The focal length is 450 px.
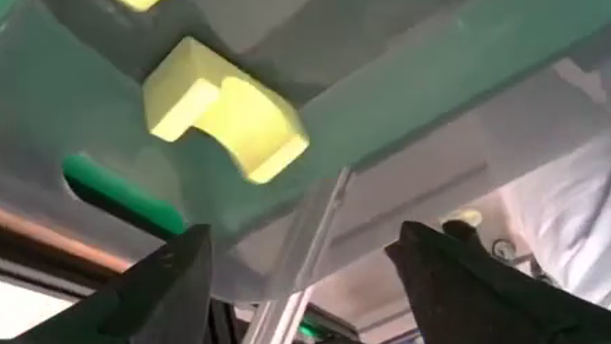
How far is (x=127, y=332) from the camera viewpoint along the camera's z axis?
56mm

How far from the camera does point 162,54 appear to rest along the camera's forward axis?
15.9 cm

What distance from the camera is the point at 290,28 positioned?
169 millimetres

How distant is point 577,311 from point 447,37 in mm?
152

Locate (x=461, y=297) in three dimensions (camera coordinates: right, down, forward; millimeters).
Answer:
(27, 22, 81)

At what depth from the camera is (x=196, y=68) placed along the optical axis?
145mm

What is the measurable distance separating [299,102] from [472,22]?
80 millimetres

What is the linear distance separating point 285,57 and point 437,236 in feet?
0.35

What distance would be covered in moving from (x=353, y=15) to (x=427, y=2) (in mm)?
31

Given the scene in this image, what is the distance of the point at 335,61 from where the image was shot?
0.19 metres

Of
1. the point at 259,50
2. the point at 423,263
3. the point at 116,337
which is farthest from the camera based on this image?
the point at 259,50

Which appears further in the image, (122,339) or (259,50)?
(259,50)

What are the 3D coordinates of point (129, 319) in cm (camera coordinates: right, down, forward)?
(-2.4, 2.0, 5.9)

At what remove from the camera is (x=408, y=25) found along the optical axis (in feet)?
0.61

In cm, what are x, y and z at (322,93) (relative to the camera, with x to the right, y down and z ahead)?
(0.7, -3.5, 19.9)

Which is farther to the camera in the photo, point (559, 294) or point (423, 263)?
point (423, 263)

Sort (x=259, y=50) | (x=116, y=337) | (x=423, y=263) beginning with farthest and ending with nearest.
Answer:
(x=259, y=50) → (x=423, y=263) → (x=116, y=337)

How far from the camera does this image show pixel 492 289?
0.07 m

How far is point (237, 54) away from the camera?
0.557 ft

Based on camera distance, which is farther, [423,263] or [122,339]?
[423,263]

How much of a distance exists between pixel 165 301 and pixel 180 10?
0.371 feet

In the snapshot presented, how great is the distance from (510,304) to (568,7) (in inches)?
7.15

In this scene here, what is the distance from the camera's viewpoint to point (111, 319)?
5.9 centimetres
